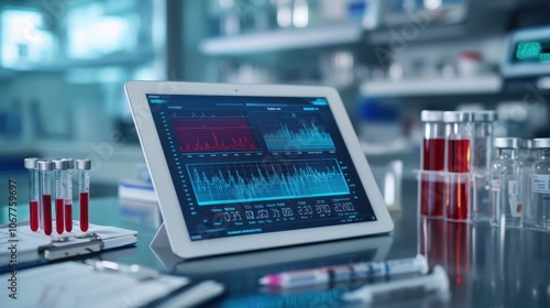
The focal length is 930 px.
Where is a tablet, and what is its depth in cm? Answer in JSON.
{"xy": [253, 165], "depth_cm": 81.0}
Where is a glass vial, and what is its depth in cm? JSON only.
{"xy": [458, 164], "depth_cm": 92.3}
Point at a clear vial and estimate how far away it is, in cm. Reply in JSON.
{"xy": [482, 163], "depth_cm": 97.6}
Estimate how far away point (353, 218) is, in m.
0.833
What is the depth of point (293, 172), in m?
0.827
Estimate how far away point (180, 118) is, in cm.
79.9
